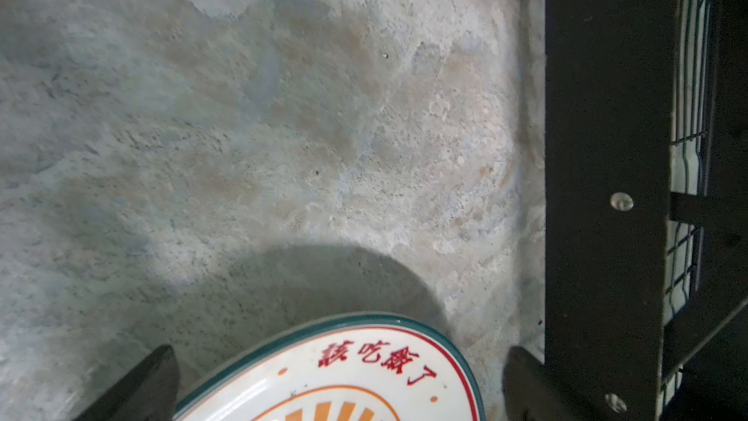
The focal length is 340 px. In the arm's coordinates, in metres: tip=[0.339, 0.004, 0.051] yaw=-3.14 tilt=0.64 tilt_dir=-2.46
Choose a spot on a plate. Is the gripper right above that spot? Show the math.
Plate: at (361, 386)
Spot straight below the gripper: (279, 299)
Offset right in the image ≈ 0.031 m
Offset up in the image ≈ -0.037 m
Image right, in the arm's axes = (cos(yaw), sin(yaw)) = (cos(-3.14), sin(-3.14)) = (-1.000, -0.002)
Image up, in the arm's axes = (-sin(yaw), cos(yaw)) = (0.002, -1.000)
Move = offset right × image right + offset up × image up = 0.031 × (-1.000, -0.002) + (-0.037) × (0.002, -1.000) = (-0.031, 0.037) m
Goal = tip + move = (0.339, 0.004) + (-0.031, 0.037) = (0.308, 0.041) m
Length of the move = √((-0.031)² + 0.037²) = 0.048 m
Lined up (within 0.02 m)? 0.048 ≥ 0.02, so no
